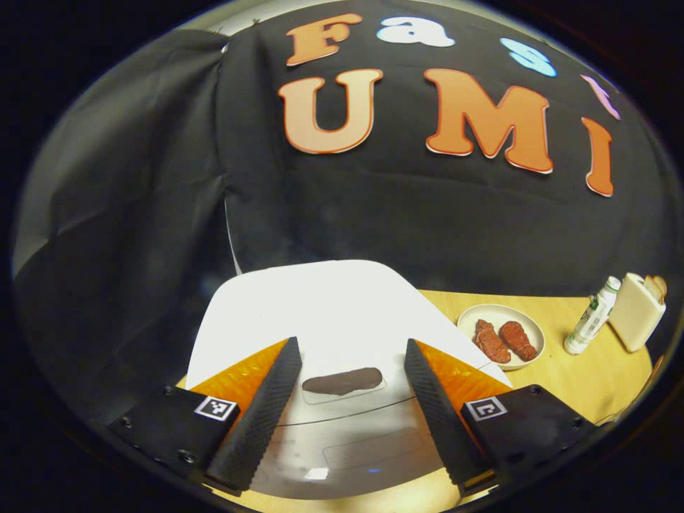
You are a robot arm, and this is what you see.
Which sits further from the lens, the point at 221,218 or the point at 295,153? It would be the point at 221,218.
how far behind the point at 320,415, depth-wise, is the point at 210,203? 56.2 centimetres, approximately.
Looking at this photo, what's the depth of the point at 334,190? About 62.0 centimetres.
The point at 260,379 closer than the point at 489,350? Yes.
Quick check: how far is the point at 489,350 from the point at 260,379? About 40.1 centimetres.
